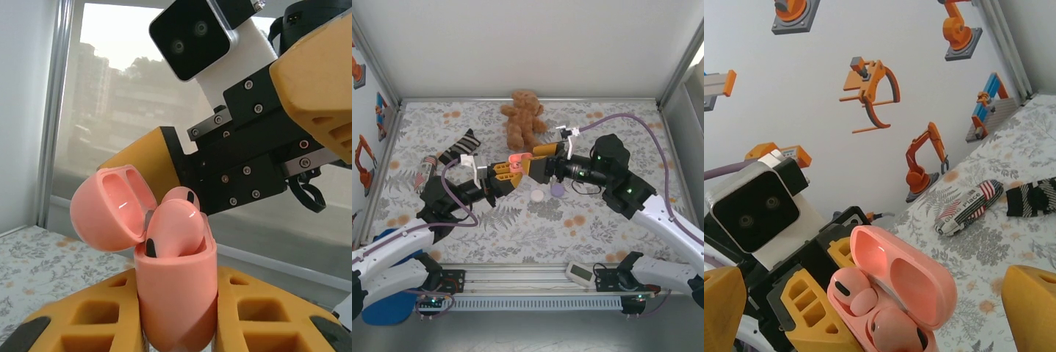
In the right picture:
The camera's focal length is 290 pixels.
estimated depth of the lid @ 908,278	0.11 m
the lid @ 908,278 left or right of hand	Right
